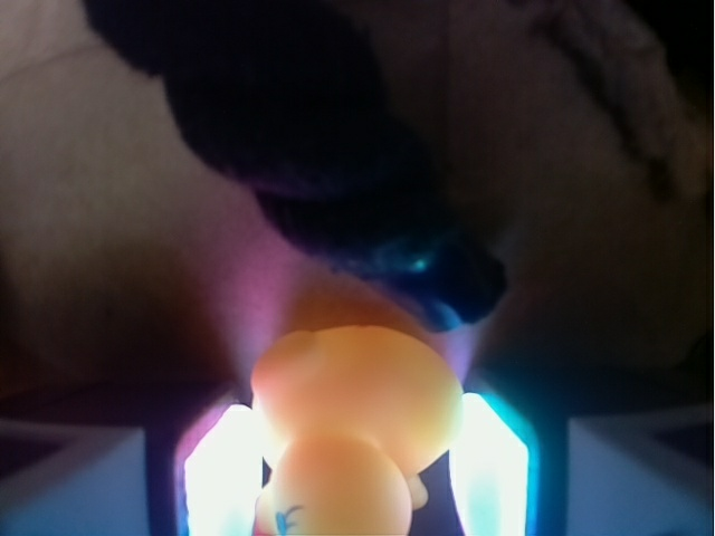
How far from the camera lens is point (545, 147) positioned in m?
0.045

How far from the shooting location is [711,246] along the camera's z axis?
49mm

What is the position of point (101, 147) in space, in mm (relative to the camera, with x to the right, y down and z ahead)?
(-31, -17, 47)

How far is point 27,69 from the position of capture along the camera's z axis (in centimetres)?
4.2

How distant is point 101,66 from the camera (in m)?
0.042

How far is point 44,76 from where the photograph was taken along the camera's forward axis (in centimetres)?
4.3

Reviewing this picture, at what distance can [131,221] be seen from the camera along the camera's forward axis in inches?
2.00

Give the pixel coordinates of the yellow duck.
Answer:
(358,392)

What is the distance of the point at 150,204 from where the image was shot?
0.163 ft

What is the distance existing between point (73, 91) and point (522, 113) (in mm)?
56

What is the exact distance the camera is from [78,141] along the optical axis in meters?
0.046

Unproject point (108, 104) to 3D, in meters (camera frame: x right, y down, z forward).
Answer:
(-0.029, -0.021, 0.044)
